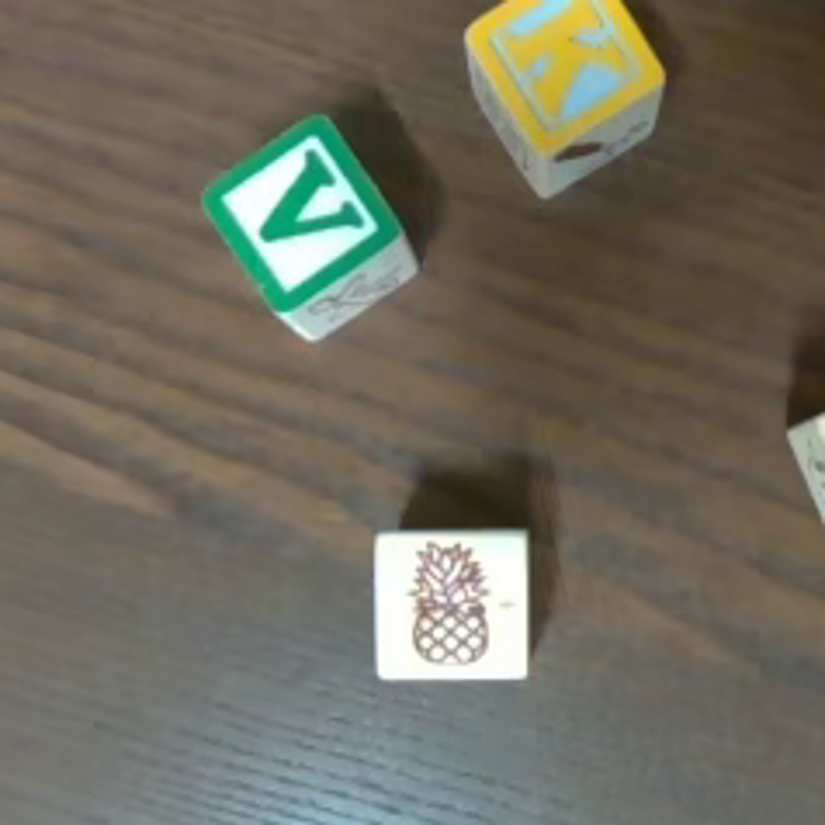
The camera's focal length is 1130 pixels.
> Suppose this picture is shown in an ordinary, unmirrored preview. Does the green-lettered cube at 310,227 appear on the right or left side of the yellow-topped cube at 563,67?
left
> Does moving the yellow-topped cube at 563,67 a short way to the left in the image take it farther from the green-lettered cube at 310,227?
no
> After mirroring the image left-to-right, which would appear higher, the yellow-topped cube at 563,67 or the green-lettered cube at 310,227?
the yellow-topped cube
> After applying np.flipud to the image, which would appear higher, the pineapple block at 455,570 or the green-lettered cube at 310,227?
the pineapple block
